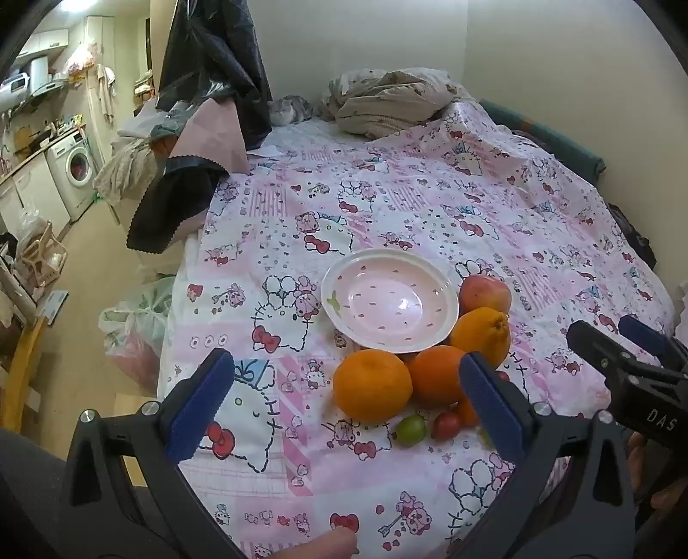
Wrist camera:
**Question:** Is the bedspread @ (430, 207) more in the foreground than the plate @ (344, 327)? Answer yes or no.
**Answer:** No

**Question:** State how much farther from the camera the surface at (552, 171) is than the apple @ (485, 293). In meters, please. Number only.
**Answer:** 0.281

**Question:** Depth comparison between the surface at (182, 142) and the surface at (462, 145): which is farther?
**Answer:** surface at (462, 145)

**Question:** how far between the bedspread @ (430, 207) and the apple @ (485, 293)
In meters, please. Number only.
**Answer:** 0.307

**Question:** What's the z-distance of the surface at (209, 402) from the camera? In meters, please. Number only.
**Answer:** 0.080

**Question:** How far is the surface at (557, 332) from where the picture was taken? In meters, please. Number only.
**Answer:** 0.329

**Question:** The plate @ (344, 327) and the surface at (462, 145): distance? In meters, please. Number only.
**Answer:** 0.765

